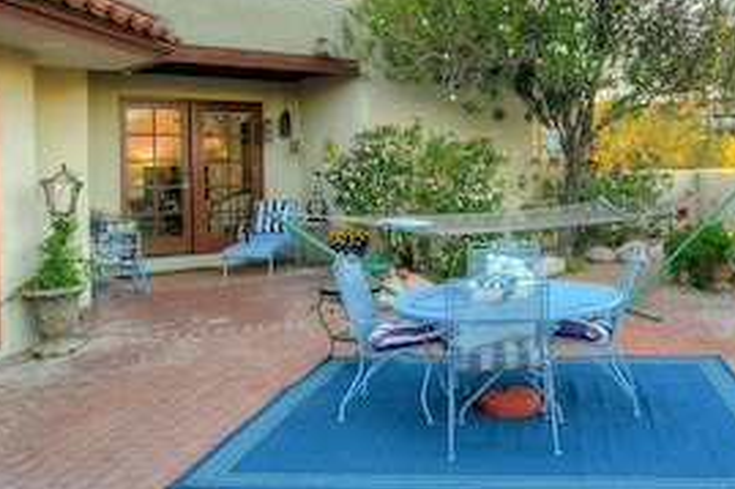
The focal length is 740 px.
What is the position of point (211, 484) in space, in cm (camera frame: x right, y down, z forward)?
(-63, 103, 342)

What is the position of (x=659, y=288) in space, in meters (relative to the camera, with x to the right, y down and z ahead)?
(3.33, 0.50, 7.92)

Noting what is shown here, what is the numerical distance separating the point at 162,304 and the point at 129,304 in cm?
37

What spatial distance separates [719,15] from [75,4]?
7.26 m

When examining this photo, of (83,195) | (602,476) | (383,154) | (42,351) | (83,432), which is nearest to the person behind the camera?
(602,476)

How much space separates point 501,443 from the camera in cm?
370

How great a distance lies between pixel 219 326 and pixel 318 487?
3604 millimetres

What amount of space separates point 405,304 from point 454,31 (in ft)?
17.2

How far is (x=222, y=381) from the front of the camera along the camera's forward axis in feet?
16.7

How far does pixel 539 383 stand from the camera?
4.45m

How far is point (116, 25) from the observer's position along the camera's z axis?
543 centimetres

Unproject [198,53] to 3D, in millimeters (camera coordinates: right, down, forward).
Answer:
(-1793, -2141, 8521)

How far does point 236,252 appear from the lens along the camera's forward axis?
927 centimetres

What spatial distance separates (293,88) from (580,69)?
13.3 feet

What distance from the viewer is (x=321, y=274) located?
9.23 m

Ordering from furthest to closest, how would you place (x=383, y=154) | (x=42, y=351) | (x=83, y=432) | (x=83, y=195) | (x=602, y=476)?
(x=383, y=154), (x=83, y=195), (x=42, y=351), (x=83, y=432), (x=602, y=476)

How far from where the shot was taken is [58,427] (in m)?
4.38

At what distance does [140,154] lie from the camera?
9723mm

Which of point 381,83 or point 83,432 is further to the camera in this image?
point 381,83

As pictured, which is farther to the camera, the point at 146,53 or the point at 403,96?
the point at 403,96

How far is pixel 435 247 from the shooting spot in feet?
27.3

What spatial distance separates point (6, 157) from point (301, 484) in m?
3.86

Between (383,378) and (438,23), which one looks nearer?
(383,378)
